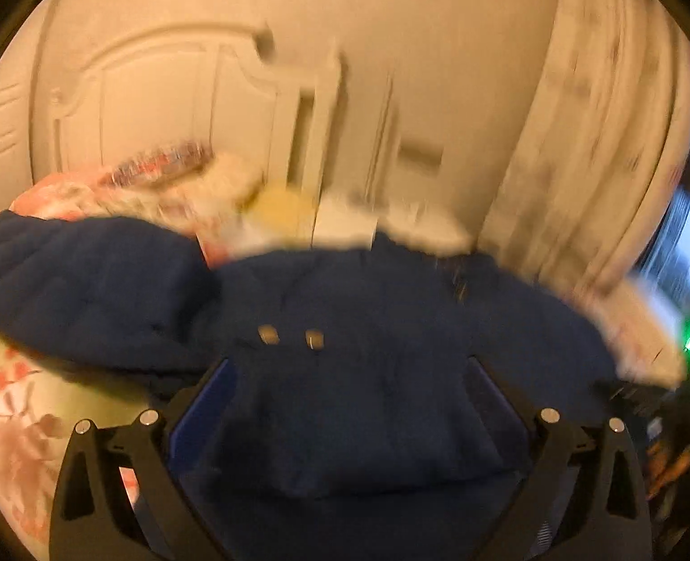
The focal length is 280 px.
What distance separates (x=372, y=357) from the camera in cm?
22.1

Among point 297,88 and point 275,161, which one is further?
point 275,161

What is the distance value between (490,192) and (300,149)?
79.6 cm

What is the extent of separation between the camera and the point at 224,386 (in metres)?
0.108

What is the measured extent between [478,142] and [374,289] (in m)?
0.965

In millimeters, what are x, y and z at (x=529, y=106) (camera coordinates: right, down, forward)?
(755, -718, 789)

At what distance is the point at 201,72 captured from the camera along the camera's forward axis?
26.95 inches

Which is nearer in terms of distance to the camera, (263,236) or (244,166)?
(263,236)

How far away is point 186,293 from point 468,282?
31.8 cm

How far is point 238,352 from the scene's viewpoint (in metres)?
0.199

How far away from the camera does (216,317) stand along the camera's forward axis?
226 mm

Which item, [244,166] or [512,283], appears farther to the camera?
[244,166]

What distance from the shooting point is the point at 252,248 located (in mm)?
357

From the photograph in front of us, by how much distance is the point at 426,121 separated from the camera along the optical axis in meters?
0.877

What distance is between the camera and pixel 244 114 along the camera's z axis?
2.649ft

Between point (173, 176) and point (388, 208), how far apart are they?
2.354 feet

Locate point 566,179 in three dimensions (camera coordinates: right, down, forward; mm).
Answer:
(693, -320, 625)

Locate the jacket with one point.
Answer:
[351, 412]
